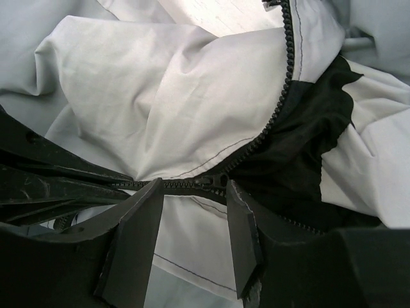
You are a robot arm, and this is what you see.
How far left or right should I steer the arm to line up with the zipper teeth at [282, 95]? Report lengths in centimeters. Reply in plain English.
Approximately 5.0 cm right.
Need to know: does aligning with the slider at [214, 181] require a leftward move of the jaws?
nope
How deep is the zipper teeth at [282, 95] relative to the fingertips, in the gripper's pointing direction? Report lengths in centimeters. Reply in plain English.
Looks like 3.7 cm.
